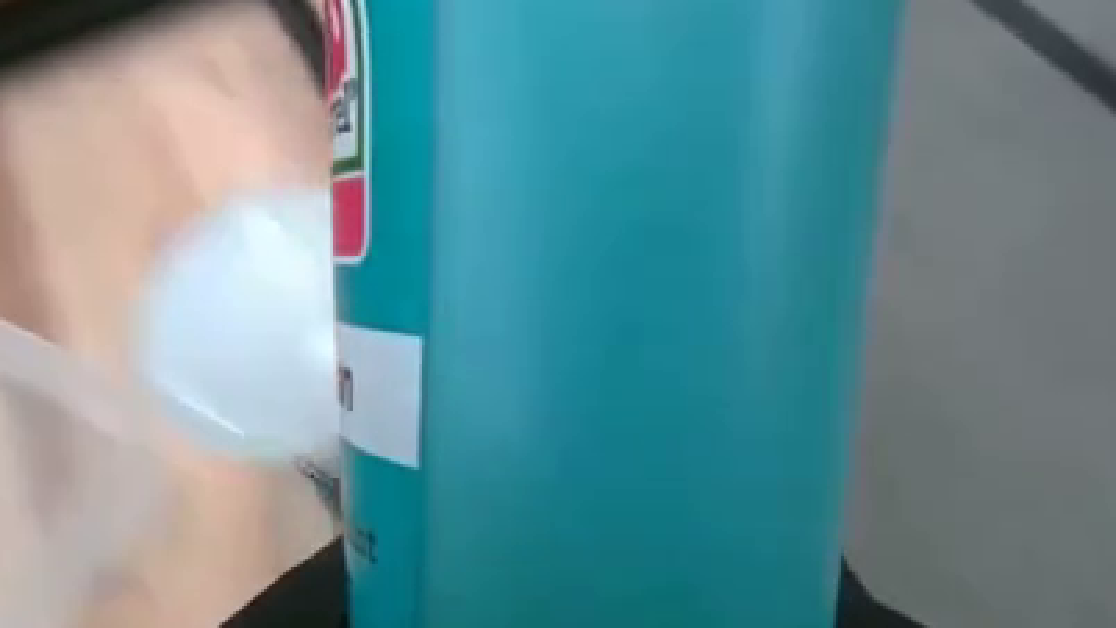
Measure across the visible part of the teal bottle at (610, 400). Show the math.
Physical span ≈ 3.9 cm
Opposite edges: (342, 400), (850, 400)
Span in the image = 850 − 342 = 508 px
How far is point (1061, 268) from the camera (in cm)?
146.5
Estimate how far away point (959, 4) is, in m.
1.807
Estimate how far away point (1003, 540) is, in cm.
124.8
